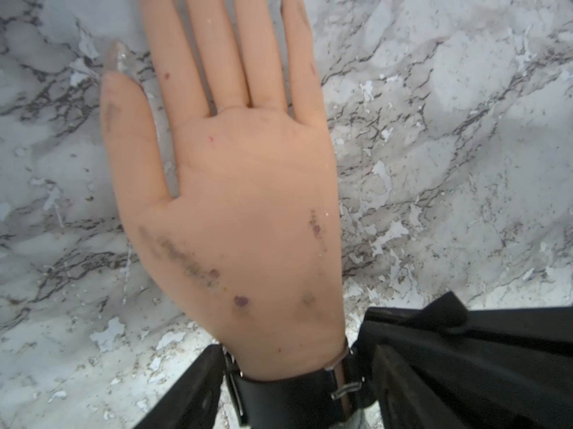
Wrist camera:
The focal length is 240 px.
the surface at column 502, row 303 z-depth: 16.8 cm
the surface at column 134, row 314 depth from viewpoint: 12.3 cm
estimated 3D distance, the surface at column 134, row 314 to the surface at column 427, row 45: 21.9 cm
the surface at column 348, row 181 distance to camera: 14.1 cm
